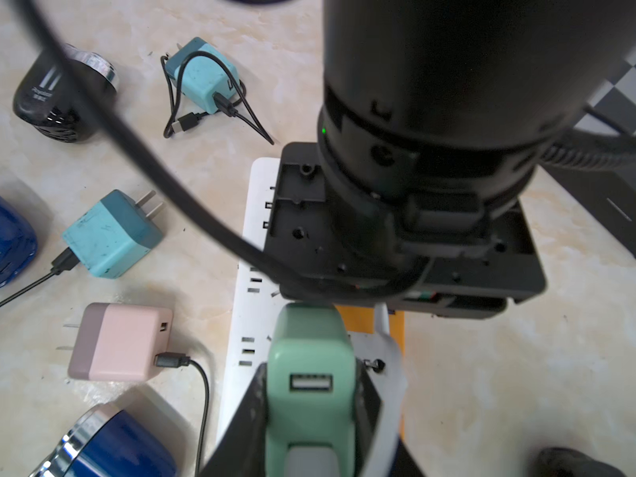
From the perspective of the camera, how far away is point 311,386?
0.255 feet

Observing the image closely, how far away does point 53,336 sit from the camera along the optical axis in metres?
0.176

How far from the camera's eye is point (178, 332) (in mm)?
187

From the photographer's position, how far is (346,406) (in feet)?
0.253

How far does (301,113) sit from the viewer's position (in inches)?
9.63

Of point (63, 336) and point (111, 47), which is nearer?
point (63, 336)

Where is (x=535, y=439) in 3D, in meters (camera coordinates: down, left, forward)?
(0.132, -0.153, 0.200)

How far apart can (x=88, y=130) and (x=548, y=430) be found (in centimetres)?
41.1

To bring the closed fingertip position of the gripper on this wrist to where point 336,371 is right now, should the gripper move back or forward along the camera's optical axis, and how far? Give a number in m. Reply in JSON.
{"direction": "back", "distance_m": 0.019}

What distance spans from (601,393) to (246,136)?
0.338 m

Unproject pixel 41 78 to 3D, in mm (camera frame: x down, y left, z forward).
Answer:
(-111, 207, 186)

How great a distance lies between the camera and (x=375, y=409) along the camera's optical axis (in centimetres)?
7.5

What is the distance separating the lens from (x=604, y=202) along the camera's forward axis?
0.796 feet

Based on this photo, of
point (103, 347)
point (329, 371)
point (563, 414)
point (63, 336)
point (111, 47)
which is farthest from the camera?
point (111, 47)

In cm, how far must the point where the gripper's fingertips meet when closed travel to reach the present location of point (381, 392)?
4.5

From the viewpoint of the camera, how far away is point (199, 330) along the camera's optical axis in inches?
7.43

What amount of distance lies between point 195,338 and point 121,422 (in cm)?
5.5

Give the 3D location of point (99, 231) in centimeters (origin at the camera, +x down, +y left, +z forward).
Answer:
(-0.4, 14.6, 17.1)

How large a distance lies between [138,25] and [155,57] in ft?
0.137

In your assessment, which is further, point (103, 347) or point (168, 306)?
point (168, 306)

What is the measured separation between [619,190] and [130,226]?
381 millimetres

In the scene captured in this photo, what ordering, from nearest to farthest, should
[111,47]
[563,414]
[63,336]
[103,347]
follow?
1. [103,347]
2. [63,336]
3. [563,414]
4. [111,47]

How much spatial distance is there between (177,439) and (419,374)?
16.9cm

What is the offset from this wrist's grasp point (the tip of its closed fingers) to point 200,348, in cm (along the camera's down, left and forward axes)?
(2.4, 7.9, 8.9)

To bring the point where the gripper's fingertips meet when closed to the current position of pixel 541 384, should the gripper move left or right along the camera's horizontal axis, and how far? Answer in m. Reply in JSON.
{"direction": "right", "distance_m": 0.170}

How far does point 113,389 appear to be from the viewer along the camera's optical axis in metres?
0.174
